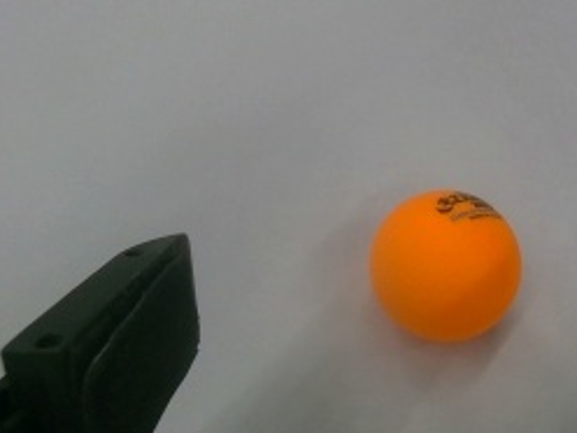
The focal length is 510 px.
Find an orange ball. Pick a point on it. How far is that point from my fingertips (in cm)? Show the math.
Where the fingertips would meet: pixel (404, 259), depth: about 11.4 cm
Orange ball: pixel (445, 250), depth: about 11.9 cm
Forward = object depth - fingertip depth = 11.9 - 11.4 = 0.5 cm
Right of the fingertips: about 1.0 cm
Down from the fingertips: about -0.2 cm
Straight-line distance = sqrt(forward^2 + right^2 + down^2) = sqrt(0.5^2 + 1.0^2 + (-0.2)^2) = 1.1 cm
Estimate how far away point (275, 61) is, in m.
0.205
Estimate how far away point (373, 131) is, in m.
0.188
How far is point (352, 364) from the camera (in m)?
0.140
